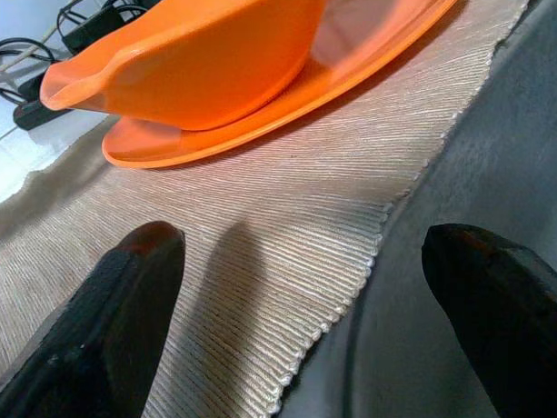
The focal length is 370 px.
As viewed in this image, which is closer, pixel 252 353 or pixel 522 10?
pixel 252 353

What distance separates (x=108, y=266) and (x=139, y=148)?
14.8cm

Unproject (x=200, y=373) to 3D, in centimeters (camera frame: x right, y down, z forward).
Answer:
(-1.9, 4.0, 8.9)

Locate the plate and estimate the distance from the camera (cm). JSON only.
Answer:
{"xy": [258, 128], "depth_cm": 15.2}

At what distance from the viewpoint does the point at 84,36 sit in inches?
16.01

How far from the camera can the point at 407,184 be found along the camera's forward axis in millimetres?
100

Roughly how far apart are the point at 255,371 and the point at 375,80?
0.122 m

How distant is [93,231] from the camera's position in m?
0.165

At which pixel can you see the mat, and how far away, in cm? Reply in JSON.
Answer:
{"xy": [258, 265], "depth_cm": 10.3}

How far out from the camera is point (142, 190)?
6.75 inches

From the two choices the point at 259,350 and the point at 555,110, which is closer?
the point at 259,350

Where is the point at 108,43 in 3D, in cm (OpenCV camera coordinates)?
(-11.3, -11.0, 23.9)

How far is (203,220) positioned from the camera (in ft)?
0.429

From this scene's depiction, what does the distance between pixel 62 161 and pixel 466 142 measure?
265 millimetres

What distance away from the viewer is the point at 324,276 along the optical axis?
0.296ft

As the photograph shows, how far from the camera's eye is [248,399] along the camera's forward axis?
0.078 meters

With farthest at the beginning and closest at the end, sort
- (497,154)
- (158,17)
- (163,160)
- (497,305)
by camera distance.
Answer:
(158,17) → (163,160) → (497,154) → (497,305)

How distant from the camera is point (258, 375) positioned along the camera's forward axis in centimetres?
8.0

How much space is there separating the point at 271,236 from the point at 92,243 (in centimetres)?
9.3
